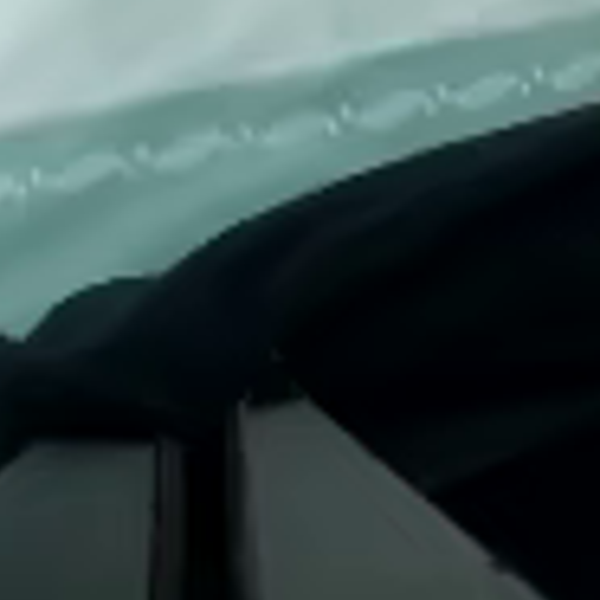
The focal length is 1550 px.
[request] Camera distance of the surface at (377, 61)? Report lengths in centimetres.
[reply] 50.1 centimeters.
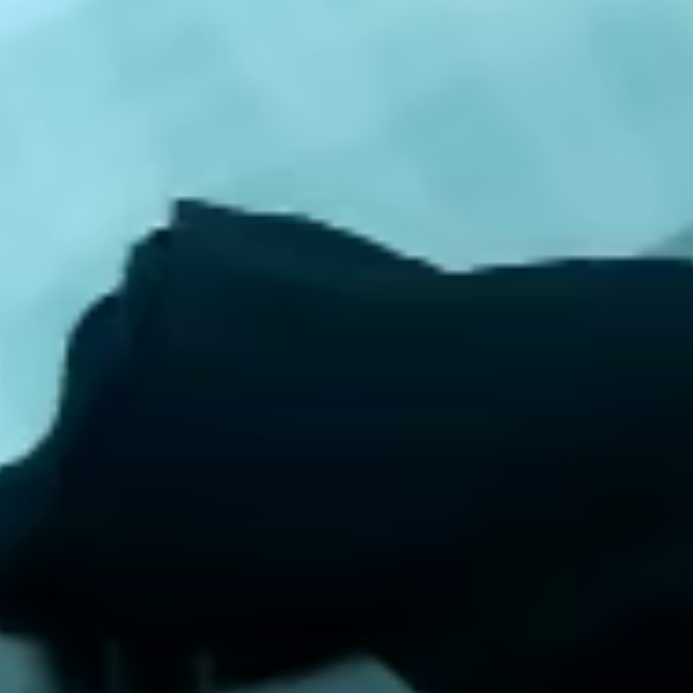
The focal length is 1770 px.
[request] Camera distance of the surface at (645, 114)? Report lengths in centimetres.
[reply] 60.7 centimeters.
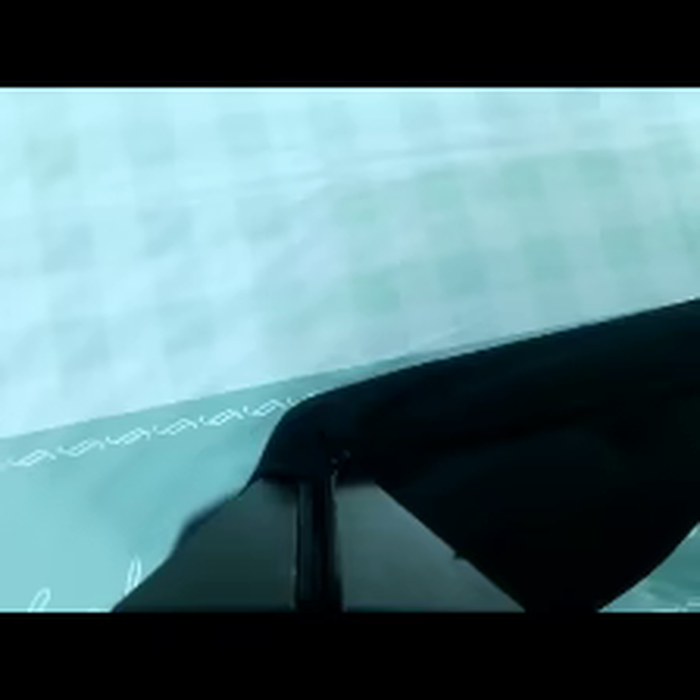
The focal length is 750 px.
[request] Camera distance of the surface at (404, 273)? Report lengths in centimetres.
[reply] 61.7 centimeters.
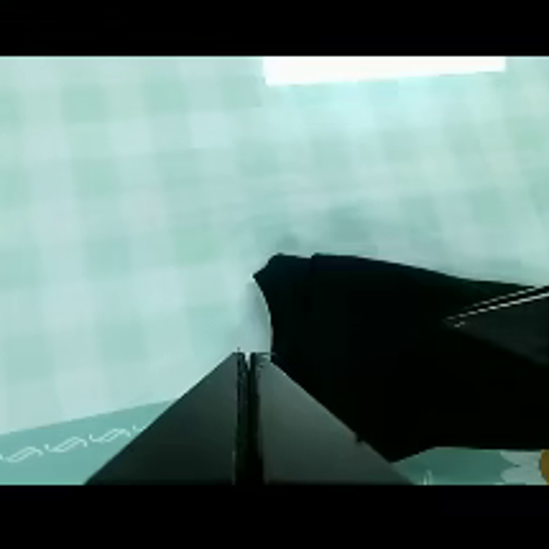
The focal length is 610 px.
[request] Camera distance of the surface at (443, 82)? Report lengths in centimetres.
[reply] 67.9 centimeters.
